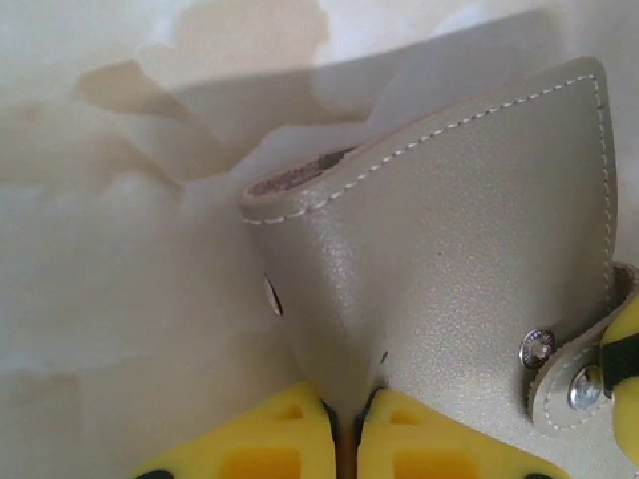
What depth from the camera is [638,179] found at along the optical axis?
0.13 meters

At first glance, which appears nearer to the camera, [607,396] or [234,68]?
[234,68]

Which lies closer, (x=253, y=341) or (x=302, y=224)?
(x=302, y=224)

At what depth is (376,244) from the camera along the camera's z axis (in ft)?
0.25

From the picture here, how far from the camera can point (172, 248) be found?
85 millimetres

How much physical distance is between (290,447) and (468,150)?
0.169ft

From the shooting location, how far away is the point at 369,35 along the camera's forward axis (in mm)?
90

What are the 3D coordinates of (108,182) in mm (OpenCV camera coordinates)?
(-31, -9, 79)

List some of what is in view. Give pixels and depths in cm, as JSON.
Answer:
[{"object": "card holder", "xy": [460, 263], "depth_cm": 8.7}]

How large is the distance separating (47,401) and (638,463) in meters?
0.10

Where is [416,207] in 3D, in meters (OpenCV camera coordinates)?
(0.015, -0.005, 0.080)

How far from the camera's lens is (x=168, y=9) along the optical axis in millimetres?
77

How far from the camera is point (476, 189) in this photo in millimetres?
85

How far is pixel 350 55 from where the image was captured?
89mm

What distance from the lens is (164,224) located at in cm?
8.4

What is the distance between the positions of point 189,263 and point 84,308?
17 mm
